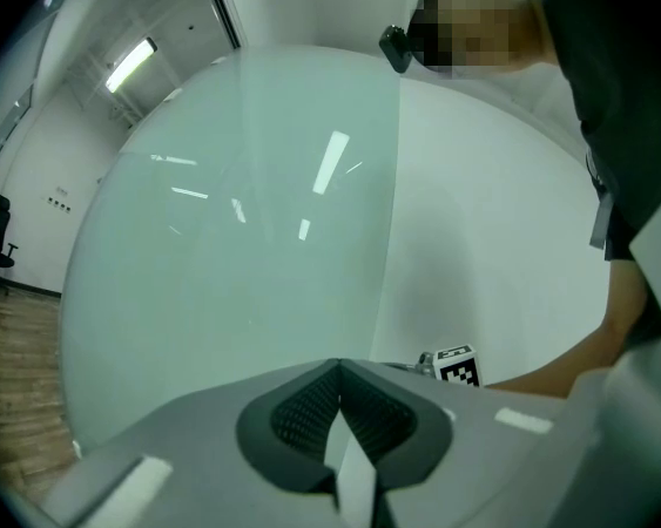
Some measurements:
The spot at (x=329, y=194) is how far from the camera? Use a full sentence.
From the look of it, the spot at (x=329, y=194) is 0.522 metres from the camera.

Which of the spot at (x=343, y=177) and the spot at (x=498, y=338) is at the front, depth-wise? Use a full sentence.
Of the spot at (x=498, y=338) and the spot at (x=343, y=177), the one nearer the lens is the spot at (x=498, y=338).

Is the spot at (x=296, y=169) less than 0.23 metres from the camera? Reply YES or NO.
NO

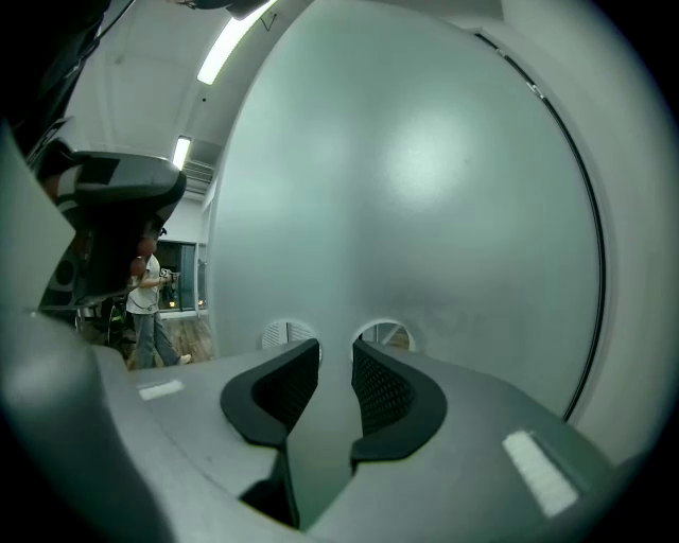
The spot at (x=199, y=212) is how far from the camera? Use a full sentence.
From the look of it, the spot at (x=199, y=212) is 2.701 metres from the camera.

Is the spot at (x=218, y=149) less than 1.2 metres from the camera? Reply YES or NO.
NO

